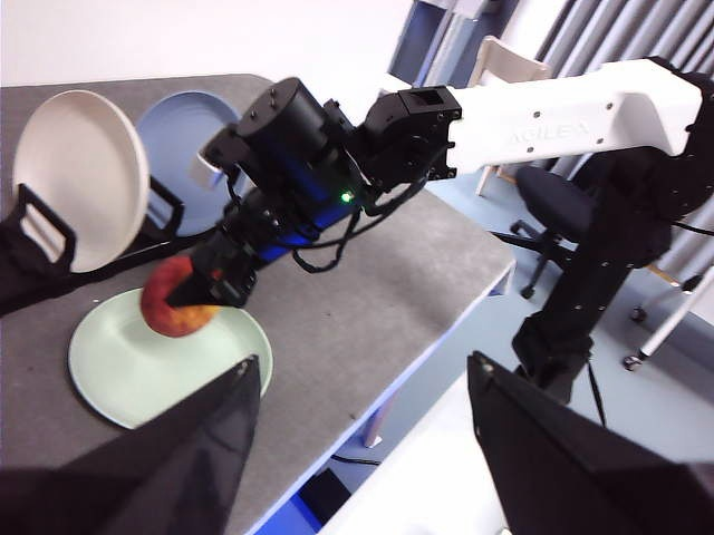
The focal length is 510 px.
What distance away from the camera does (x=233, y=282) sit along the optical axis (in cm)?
44.2

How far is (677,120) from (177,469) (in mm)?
456

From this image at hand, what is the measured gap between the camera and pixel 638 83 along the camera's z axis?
408mm

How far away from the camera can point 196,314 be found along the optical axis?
1.648ft

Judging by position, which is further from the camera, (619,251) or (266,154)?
(619,251)

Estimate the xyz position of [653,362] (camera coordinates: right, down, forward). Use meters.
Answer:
(1.406, 0.464, 2.487)

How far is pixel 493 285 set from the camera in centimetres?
94.3

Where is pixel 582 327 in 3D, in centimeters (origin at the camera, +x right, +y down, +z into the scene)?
(25.1, 6.8, 58.5)

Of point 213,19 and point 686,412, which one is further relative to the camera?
point 686,412

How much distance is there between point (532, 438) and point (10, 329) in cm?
57.6

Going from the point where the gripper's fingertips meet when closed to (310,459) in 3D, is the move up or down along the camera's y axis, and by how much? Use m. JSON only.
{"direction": "down", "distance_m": 0.175}

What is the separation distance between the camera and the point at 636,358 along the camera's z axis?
7.799 ft

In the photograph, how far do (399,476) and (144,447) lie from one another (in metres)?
0.521

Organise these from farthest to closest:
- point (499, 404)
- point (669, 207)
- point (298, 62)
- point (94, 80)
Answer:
point (298, 62), point (94, 80), point (669, 207), point (499, 404)

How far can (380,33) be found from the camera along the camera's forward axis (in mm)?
1619

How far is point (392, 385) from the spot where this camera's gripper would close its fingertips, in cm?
53.8

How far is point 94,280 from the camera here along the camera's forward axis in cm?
59.9

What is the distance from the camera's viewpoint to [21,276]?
55.4 centimetres

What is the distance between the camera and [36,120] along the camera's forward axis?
0.579 meters

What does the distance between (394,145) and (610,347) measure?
7.945 feet

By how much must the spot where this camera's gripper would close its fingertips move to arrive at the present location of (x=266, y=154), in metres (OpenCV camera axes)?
(-0.075, -0.113, 0.253)

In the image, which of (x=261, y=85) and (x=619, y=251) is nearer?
(x=619, y=251)

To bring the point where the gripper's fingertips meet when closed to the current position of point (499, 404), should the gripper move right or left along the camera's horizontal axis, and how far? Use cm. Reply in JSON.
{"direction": "right", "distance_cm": 2.9}

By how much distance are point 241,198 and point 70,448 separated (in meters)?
0.270

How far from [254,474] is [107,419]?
14.9cm

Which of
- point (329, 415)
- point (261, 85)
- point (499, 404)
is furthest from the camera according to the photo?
point (261, 85)

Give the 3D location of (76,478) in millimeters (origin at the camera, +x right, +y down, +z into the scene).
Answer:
(-36, 26, 63)
